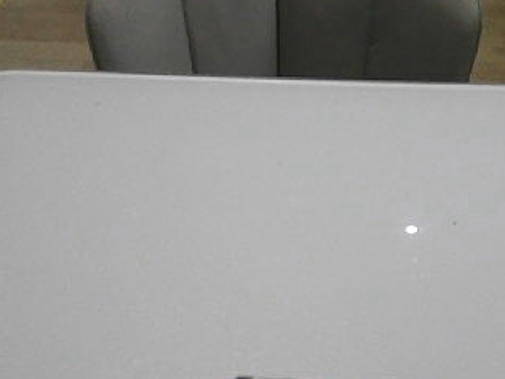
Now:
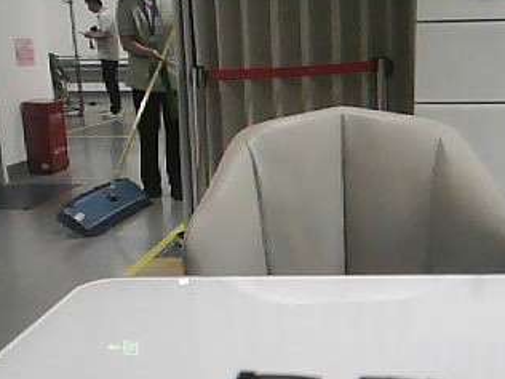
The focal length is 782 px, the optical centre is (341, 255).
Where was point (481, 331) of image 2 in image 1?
[419, 176]
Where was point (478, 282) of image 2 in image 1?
[422, 95]
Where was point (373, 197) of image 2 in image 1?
out of view
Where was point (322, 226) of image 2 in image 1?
out of view
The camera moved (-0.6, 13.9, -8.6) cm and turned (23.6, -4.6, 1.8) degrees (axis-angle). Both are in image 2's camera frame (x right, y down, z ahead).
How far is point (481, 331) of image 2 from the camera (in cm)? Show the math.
Match in image 1: (419, 176)
Lens distortion: small
Without the rotation = (419, 176) rotated by (-23.6, 4.6, -1.8) degrees = (492, 504)
Parallax in y = 504 - 331 = 173 px
Pixels from centre = 504 - 255 = 249 px
Depth = (focal length × move down - pixels from centre × move ahead) / parallax = (782 × 13.9 - 249 × (-8.6)) / 173 = (10869.8 - (-2141.4)) / 173 = 13011.2 / 173 = 75.2 cm
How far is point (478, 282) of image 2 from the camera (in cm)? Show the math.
Match in image 1: (422, 95)
Lens distortion: small
Without the rotation = (422, 95) rotated by (-23.6, 4.6, -1.8) degrees = (487, 418)
Parallax in y = 418 - 282 = 136 px
Pixels from centre = 418 - 255 = 163 px
Depth = (focal length × move down - pixels from centre × move ahead) / parallax = (782 × 13.9 - 163 × (-8.6)) / 136 = (10869.8 - (-1401.8)) / 136 = 12271.6 / 136 = 90.2 cm
